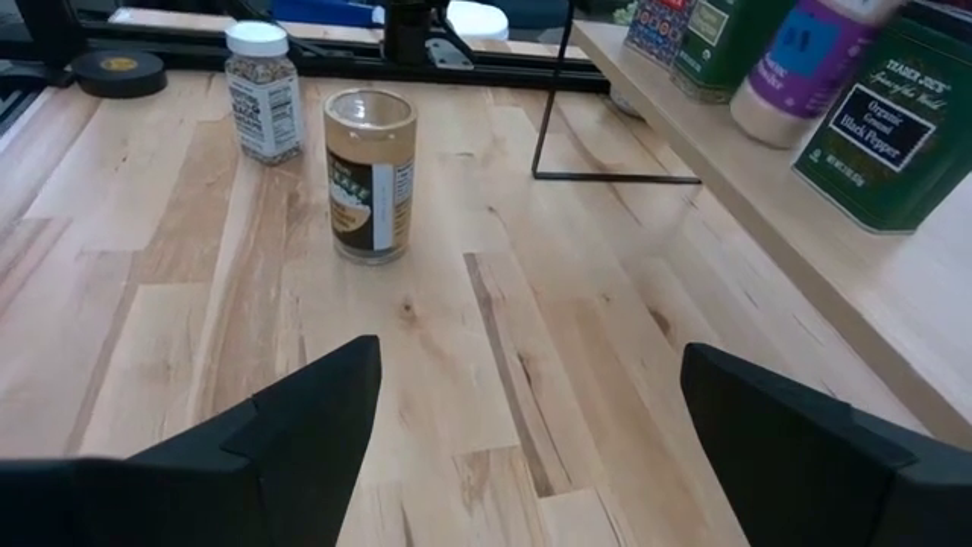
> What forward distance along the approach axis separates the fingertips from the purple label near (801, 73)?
16.8 cm
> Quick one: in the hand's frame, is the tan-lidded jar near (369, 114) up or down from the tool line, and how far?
Up 4.1 cm
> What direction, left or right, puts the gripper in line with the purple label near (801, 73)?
Right
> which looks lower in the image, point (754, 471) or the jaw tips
Point (754, 471)
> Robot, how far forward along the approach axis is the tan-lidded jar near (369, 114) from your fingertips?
24.3 cm
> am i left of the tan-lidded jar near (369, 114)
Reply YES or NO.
NO
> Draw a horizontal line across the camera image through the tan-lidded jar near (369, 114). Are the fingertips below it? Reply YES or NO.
YES
